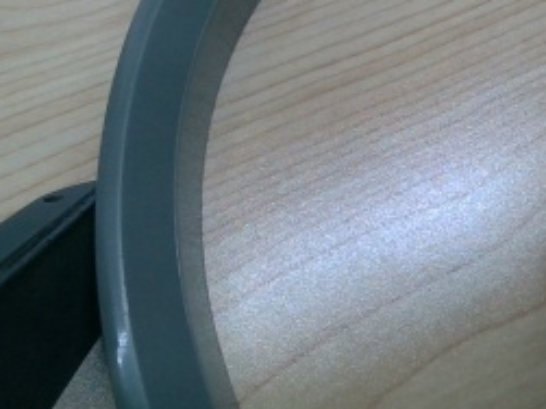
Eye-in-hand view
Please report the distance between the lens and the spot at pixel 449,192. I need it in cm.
10.0 cm
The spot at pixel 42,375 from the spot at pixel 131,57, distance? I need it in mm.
56 mm
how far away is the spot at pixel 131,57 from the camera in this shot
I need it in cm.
9.1 cm
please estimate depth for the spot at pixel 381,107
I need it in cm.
10.9 cm
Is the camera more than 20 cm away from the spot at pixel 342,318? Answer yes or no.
No
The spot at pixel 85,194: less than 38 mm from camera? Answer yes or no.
No
